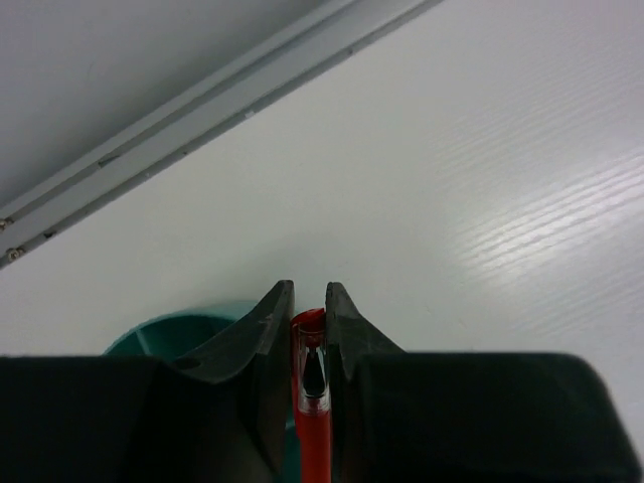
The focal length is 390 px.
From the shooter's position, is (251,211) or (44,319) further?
(44,319)

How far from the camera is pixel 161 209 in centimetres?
29.9

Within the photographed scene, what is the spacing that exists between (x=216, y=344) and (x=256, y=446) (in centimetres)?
2.5

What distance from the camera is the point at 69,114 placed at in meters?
0.305

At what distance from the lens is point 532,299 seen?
24.3 cm

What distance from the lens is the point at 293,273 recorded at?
276mm

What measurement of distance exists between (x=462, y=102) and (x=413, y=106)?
0.032 m

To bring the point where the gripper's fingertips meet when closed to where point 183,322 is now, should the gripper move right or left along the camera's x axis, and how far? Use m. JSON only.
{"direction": "left", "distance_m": 0.065}

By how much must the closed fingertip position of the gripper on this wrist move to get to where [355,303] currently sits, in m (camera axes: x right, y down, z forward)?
(0.027, 0.022, 0.117)

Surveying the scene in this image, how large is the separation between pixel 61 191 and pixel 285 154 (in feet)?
0.689

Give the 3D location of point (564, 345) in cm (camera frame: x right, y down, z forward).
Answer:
(14.7, 6.1, 23.9)

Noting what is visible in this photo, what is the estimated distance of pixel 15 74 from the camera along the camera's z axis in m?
0.255

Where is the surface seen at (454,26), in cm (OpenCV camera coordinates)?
(8.6, -14.6, 25.8)

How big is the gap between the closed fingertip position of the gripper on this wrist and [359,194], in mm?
132

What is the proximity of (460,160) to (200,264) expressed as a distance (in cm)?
19.6

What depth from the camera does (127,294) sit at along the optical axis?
30.3 cm

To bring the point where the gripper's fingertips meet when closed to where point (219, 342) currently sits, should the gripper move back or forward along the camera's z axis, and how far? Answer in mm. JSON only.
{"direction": "back", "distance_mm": 61}

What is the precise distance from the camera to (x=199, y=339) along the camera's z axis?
0.710ft

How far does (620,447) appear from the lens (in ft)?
0.101

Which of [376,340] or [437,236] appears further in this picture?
[437,236]

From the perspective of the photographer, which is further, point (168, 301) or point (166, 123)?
point (166, 123)

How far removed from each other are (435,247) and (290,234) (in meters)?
0.099

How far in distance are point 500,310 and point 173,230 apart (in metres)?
0.236

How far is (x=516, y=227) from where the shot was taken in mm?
247

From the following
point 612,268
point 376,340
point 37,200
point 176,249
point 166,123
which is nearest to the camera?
point 376,340

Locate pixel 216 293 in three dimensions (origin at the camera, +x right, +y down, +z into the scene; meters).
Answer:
(-0.079, 0.034, 0.287)

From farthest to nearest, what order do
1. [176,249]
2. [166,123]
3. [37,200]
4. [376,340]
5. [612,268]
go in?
[37,200], [166,123], [176,249], [612,268], [376,340]
